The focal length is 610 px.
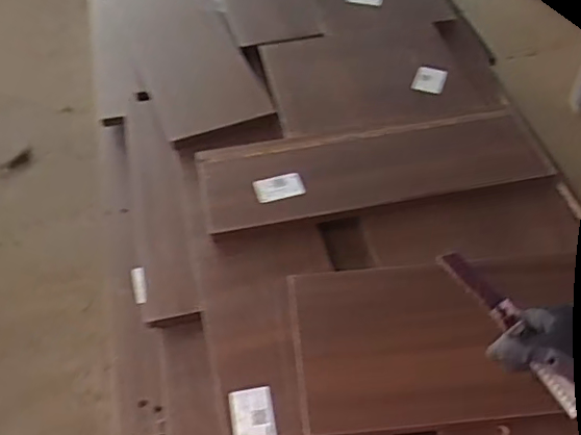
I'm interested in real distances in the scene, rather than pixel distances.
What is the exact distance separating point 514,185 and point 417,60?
0.326m

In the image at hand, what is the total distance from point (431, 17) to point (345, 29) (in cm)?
19.0

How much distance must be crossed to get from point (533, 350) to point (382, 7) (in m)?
0.875

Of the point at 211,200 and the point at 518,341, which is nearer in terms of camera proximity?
the point at 518,341

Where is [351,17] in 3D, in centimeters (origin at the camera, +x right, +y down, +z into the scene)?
(11.9, -39.1, 118.6)

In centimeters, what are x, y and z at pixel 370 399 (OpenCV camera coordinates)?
(8.5, 19.3, 64.7)

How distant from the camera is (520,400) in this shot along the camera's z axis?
25.42 inches

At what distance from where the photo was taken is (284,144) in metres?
0.911

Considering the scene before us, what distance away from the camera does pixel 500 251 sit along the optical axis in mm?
792

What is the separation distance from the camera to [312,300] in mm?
725

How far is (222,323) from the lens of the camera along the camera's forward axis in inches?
28.93

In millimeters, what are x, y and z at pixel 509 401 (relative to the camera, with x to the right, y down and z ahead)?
(233, 195, 646)

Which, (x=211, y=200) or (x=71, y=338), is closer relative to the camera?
(x=211, y=200)

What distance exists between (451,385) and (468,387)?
0.018 metres

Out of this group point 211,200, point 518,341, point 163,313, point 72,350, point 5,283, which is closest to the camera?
point 518,341

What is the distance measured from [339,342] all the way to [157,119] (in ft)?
1.747

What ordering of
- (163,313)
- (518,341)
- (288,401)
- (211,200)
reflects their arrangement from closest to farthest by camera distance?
(518,341) < (288,401) < (163,313) < (211,200)

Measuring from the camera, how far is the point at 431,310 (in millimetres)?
716

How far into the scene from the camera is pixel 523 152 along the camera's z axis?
0.924 meters

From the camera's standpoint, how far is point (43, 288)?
1715 millimetres

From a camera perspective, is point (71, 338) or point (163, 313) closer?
point (163, 313)

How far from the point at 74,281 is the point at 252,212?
1.052 metres

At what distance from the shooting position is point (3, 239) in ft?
5.913
